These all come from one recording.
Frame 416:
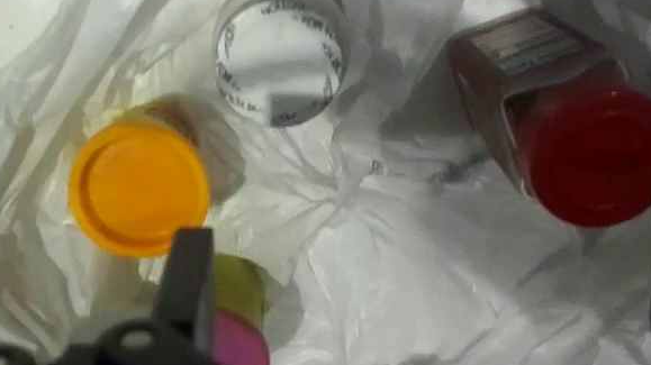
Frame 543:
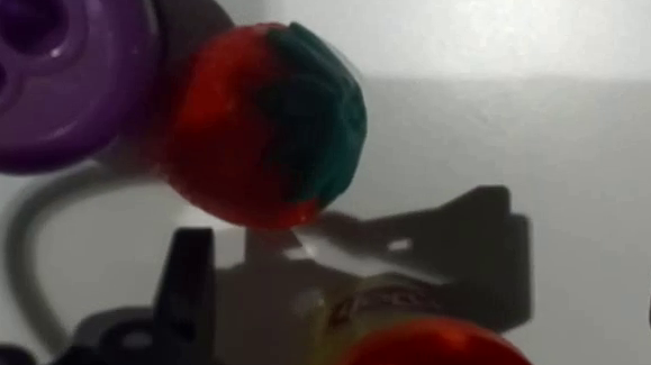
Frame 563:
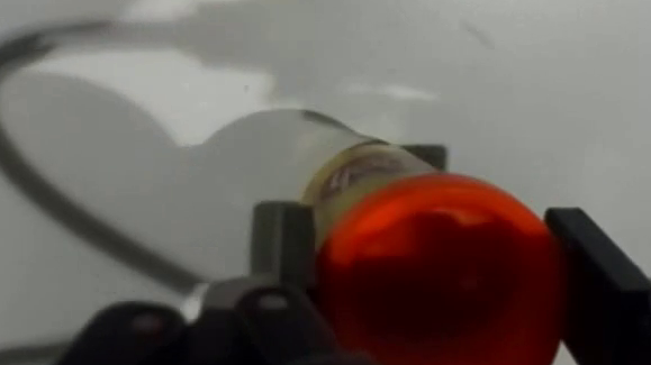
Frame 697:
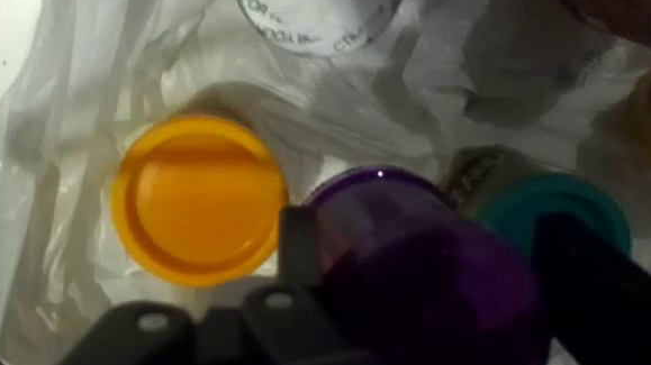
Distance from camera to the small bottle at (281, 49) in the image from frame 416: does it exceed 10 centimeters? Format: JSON {"value": true}
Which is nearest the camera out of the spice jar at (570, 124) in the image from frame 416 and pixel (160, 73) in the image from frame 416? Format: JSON {"value": "spice jar at (570, 124) in the image from frame 416"}
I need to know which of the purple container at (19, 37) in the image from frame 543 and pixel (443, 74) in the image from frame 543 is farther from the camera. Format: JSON {"value": "pixel (443, 74) in the image from frame 543"}
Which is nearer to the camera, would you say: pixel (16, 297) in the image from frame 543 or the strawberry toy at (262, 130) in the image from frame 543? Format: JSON {"value": "strawberry toy at (262, 130) in the image from frame 543"}
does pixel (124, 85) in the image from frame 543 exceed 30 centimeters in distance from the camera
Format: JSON {"value": false}
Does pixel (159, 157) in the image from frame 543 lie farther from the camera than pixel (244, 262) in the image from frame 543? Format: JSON {"value": false}
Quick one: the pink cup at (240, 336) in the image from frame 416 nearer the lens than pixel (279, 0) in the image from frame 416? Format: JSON {"value": false}
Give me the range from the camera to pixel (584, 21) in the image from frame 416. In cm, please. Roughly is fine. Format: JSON {"value_cm": 32}
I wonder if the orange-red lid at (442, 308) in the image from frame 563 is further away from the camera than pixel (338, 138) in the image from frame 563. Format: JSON {"value": false}
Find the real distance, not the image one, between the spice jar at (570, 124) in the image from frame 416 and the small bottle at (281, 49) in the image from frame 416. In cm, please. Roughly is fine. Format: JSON {"value_cm": 9}
